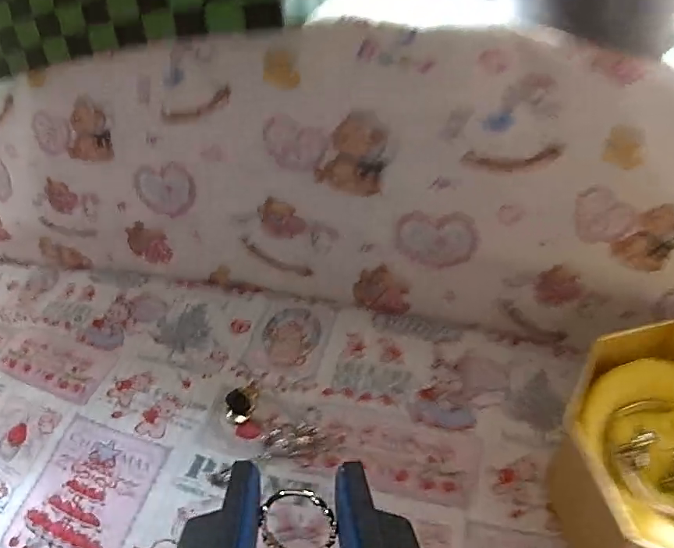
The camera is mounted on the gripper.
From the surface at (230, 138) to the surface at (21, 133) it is 13 cm.
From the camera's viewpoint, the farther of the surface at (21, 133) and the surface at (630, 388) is the surface at (21, 133).
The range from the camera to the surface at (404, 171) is 19 cm.
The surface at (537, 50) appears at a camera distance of 15 cm.
